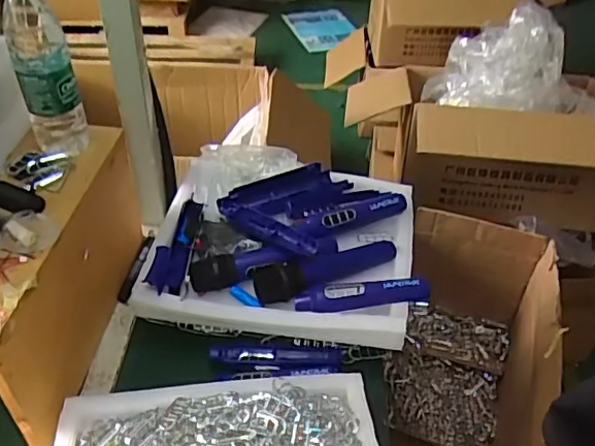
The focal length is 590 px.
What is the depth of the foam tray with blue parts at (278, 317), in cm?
83.7
